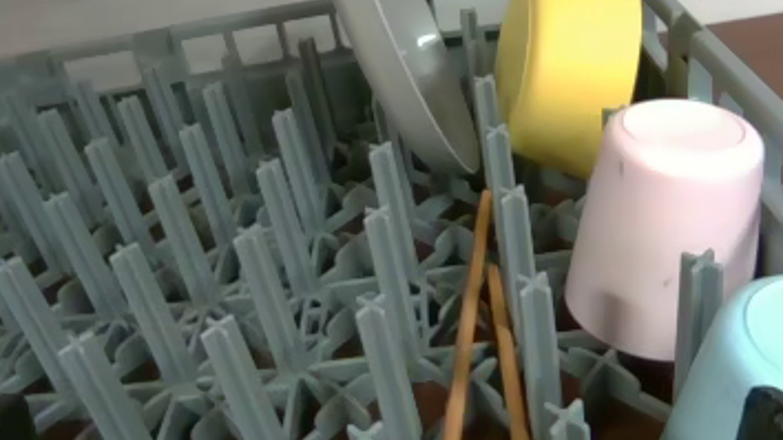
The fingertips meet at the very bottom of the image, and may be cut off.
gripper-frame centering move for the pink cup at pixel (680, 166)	right 101 mm, then down 35 mm
